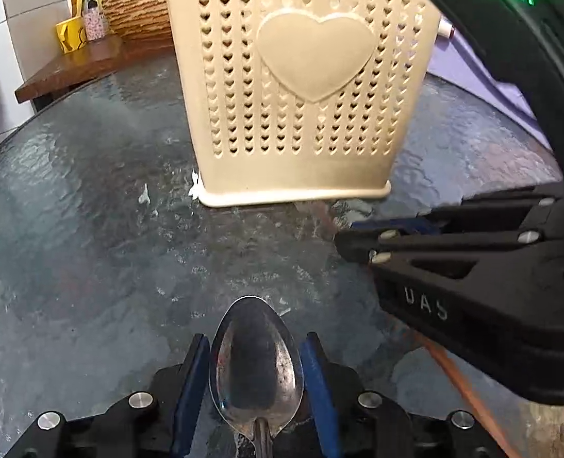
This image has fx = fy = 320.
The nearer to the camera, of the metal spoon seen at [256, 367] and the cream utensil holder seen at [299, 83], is the metal spoon.
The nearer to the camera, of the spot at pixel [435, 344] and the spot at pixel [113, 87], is the spot at pixel [435, 344].
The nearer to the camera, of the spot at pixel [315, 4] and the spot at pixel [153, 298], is the spot at pixel [315, 4].
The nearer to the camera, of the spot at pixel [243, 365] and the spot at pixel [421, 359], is the spot at pixel [243, 365].
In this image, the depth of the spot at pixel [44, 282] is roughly 15.3 centimetres.
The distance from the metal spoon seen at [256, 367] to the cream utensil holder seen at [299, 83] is 13.2 centimetres.
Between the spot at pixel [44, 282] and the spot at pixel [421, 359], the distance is 22.0 centimetres.
